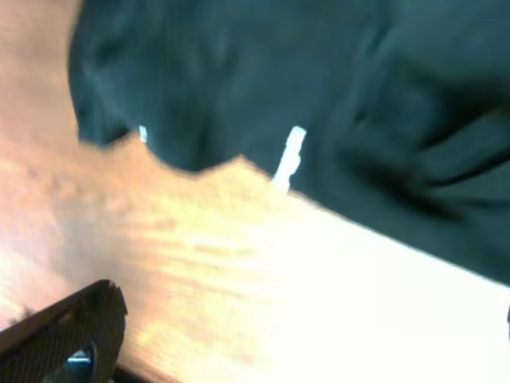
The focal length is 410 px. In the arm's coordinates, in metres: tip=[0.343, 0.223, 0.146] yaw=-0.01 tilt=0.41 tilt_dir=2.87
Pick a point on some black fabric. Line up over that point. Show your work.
Black fabric: at (490, 60)
Spot straight below the gripper: (426, 135)
Offset right in the image ≈ 0.029 m
Offset up in the image ≈ 0.045 m
Image right, in the arm's axes = (cos(yaw), sin(yaw)) = (cos(-0.01), sin(-0.01)) = (1.000, -0.010)
Image up, in the arm's axes = (-sin(yaw), cos(yaw)) = (0.010, 1.000)
Move = offset right × image right + offset up × image up = 0.029 × (1.000, -0.010) + 0.045 × (0.010, 1.000) = (0.029, 0.045) m
Target = tip + move = (0.343, 0.223) + (0.029, 0.045) = (0.372, 0.268) m
Length of the move = √(0.029² + 0.045²) = 0.054 m
Lined up to begin with (within 0.02 m)? 0.054 ≥ 0.02, so no
